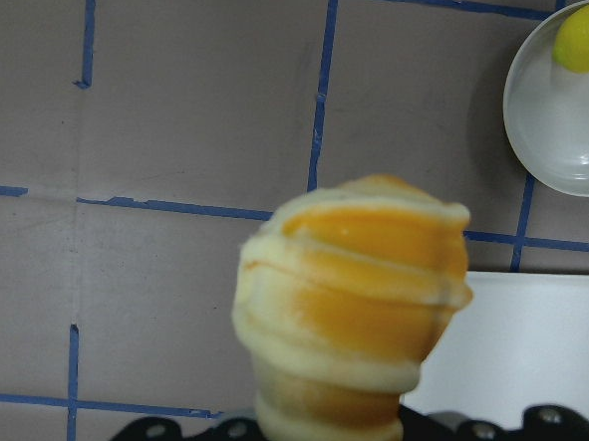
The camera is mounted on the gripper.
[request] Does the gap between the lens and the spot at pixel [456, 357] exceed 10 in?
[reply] Yes.
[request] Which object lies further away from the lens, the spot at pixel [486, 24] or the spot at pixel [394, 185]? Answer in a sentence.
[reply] That would be the spot at pixel [486, 24].
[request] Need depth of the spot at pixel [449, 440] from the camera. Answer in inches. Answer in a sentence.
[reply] The spot at pixel [449, 440] sits about 4.1 in away.
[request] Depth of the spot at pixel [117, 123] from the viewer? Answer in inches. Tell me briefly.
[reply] Approximately 18.9 in.
